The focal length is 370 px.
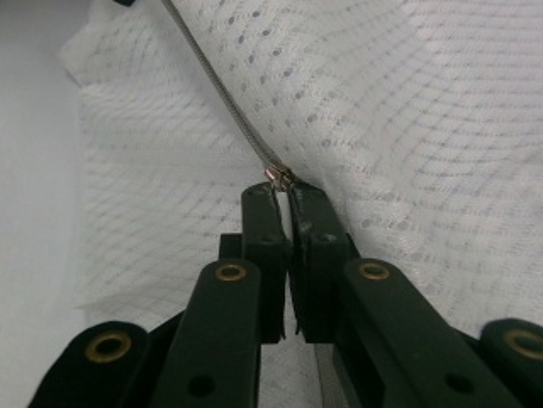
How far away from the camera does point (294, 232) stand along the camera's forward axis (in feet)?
0.283

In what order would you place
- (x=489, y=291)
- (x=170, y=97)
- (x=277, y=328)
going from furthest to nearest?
(x=170, y=97)
(x=489, y=291)
(x=277, y=328)

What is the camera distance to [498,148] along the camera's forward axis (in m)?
0.123

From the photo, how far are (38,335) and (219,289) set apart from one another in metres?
0.104

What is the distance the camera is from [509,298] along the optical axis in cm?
10.5

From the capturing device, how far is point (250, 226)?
0.264ft

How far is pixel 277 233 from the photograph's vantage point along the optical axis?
0.079m

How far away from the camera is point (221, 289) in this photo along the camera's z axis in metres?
0.065

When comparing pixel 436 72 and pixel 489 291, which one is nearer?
pixel 489 291

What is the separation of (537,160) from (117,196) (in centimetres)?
15.0

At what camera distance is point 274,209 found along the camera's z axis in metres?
0.088

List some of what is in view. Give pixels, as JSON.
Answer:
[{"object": "grey zipper", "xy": [223, 84]}]

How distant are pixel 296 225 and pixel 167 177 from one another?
0.234 ft

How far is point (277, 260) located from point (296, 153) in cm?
3.3

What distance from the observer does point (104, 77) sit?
0.575 ft

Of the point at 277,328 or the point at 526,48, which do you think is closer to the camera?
the point at 277,328

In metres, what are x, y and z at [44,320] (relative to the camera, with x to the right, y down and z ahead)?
(-0.083, 0.043, 0.132)

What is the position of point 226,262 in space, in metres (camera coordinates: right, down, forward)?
(-0.009, 0.012, 0.073)
